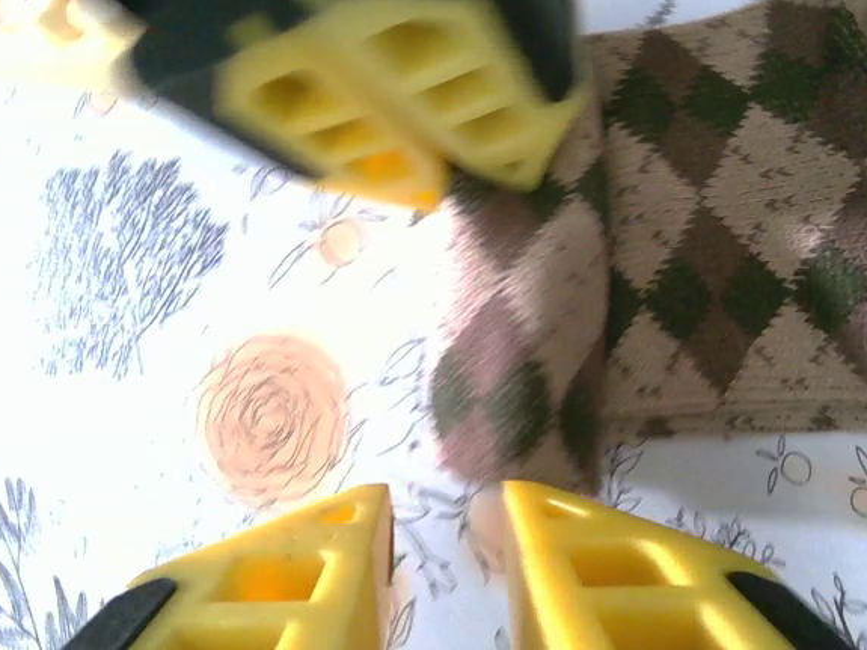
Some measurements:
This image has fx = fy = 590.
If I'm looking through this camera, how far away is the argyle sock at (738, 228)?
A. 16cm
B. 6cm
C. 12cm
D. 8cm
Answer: C
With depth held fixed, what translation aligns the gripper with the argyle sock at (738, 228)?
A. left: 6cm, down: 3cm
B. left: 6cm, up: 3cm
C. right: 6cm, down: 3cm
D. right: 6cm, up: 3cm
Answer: D
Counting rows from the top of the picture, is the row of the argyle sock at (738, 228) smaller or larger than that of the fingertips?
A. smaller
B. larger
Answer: A
